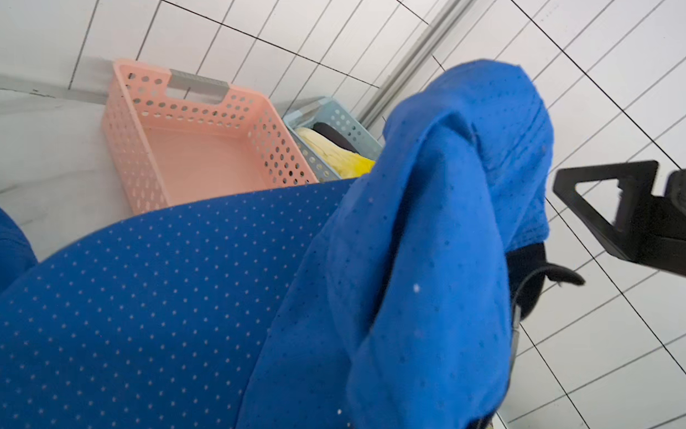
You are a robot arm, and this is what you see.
In this photo, of the spot at <31, 149> and the spot at <233, 116>, the one closer to the camera is the spot at <31, 149>.
As the crow flies, the spot at <31, 149> to the spot at <661, 350> is 802 millimeters.
The distance from the camera to the spot at <9, 223> comes out to 280 millimeters.
Of the spot at <661, 350> and the spot at <292, 102>, the one nearer the lens is the spot at <661, 350>.
